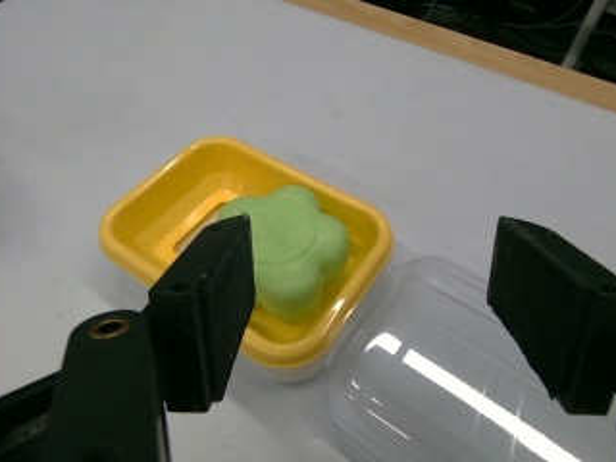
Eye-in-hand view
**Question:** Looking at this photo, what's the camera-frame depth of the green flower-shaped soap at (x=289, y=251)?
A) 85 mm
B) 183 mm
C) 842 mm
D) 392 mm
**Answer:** B

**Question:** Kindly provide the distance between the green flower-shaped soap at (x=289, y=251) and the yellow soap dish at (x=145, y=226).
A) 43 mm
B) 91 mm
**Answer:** B

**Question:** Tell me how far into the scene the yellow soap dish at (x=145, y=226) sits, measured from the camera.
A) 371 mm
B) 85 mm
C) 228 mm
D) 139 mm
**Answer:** C

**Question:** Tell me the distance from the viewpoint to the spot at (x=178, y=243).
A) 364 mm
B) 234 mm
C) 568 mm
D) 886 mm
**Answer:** B

